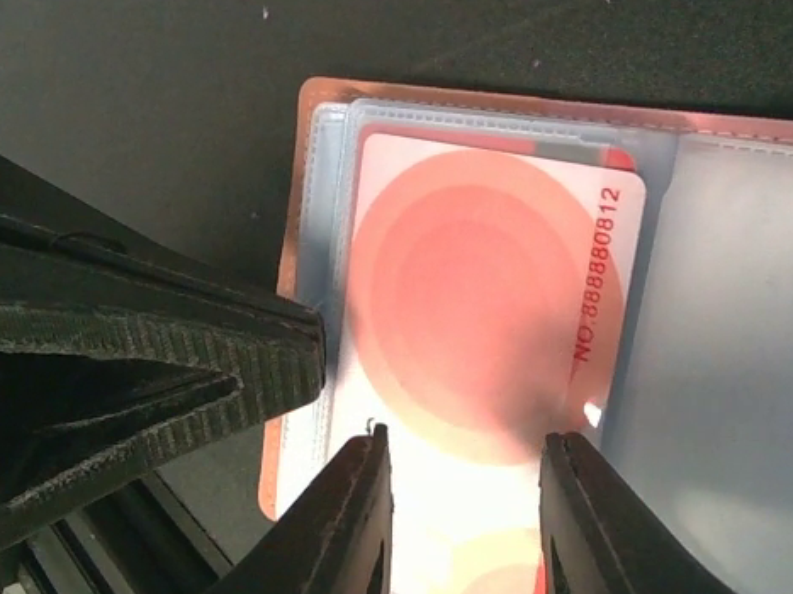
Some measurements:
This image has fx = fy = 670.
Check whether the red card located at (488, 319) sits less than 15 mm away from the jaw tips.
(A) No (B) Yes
(A) No

